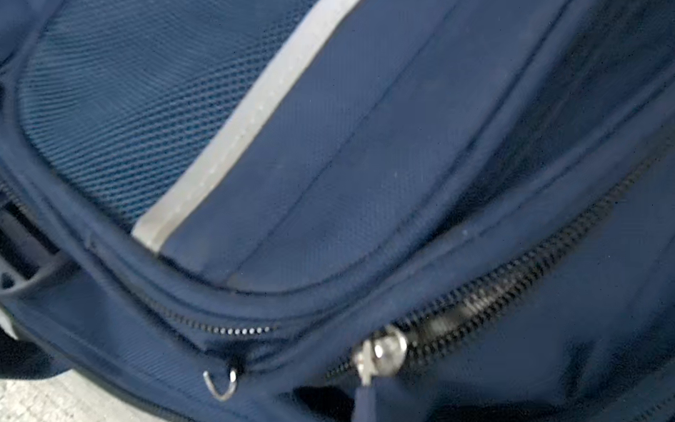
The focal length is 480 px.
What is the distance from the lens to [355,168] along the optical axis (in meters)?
0.101

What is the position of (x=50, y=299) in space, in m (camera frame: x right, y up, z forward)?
(-0.081, -0.023, 0.143)

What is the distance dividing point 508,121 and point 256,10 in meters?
0.068

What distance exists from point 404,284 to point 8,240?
0.121 m

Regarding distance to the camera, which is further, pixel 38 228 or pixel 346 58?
pixel 38 228

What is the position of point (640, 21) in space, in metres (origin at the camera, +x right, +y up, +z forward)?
(0.075, 0.044, 0.113)

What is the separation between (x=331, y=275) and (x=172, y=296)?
1.38 inches

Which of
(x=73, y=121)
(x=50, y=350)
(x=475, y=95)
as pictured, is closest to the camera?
(x=475, y=95)

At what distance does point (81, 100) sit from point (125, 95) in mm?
13

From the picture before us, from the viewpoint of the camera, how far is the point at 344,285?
0.320 feet

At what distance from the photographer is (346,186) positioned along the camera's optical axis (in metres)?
0.101

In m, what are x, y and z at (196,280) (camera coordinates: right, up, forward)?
(-0.029, -0.014, 0.105)

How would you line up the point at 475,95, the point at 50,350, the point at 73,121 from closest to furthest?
the point at 475,95, the point at 73,121, the point at 50,350

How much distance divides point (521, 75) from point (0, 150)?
134mm

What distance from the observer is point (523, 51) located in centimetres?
9.9

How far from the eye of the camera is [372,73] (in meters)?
0.105

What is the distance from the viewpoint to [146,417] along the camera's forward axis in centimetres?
21.3

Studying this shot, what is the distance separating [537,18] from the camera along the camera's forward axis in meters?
0.100

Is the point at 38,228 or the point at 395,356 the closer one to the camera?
the point at 395,356

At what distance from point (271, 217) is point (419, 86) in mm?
41

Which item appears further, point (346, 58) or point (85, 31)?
point (85, 31)

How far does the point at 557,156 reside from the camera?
10.5 cm

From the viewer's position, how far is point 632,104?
0.350ft
